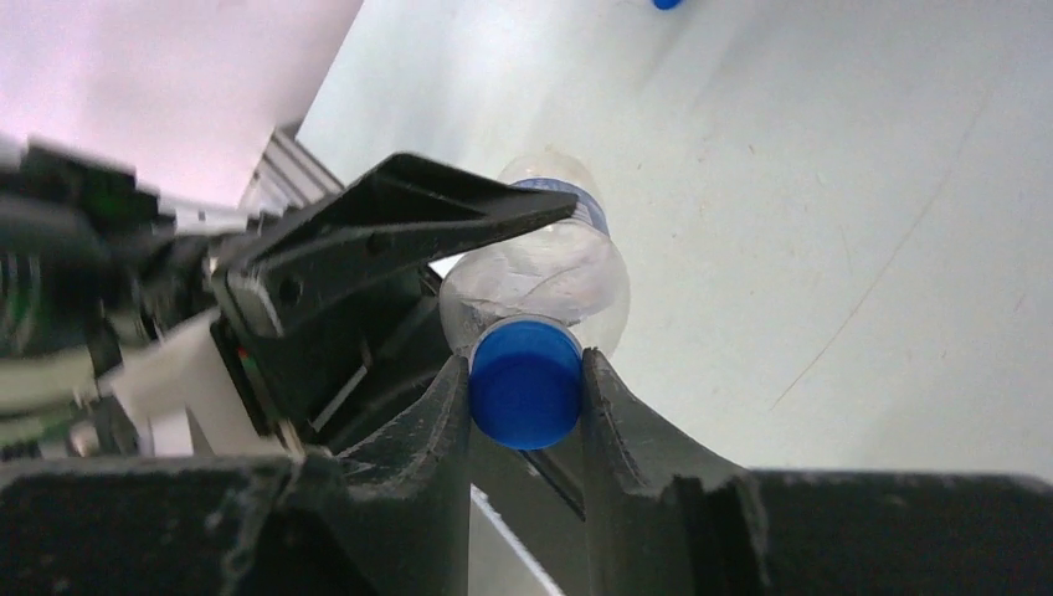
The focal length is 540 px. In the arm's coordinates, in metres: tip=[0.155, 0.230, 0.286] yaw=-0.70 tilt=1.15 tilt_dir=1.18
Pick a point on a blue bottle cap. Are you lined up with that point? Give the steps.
Blue bottle cap: at (527, 384)
Spot straight below the gripper: (758, 376)
Error right in the image ≈ 0.012 m (as if seen from straight overhead; perspective puts the point's pixel left of the landing spot)
Error up in the image ≈ -0.006 m
Image right, in the arm's axes = (cos(yaw), sin(yaw)) = (cos(-0.70), sin(-0.70)) = (0.765, -0.644)
Image up, in the arm's axes = (-sin(yaw), cos(yaw)) = (0.644, 0.765)
Move = error right * image right + error up * image up = 0.012 * (0.765, -0.644) + (-0.006) * (0.644, 0.765) = (0.005, -0.012) m
Goal = tip + move = (0.155, 0.230) + (0.005, -0.012) = (0.160, 0.218) m
Length of the move = sqrt(0.005^2 + (-0.012)^2) = 0.013 m
Lined up (within 0.02 m)? 0.013 < 0.02, so yes
